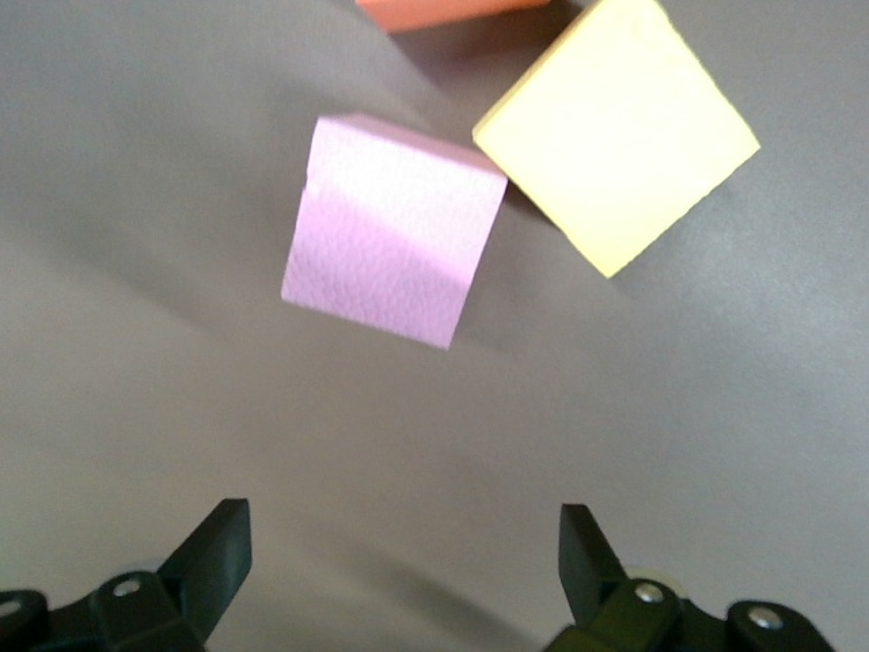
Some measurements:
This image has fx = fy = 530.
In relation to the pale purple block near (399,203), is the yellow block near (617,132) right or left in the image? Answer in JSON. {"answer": "right"}
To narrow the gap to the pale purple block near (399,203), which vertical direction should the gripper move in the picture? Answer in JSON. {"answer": "up"}
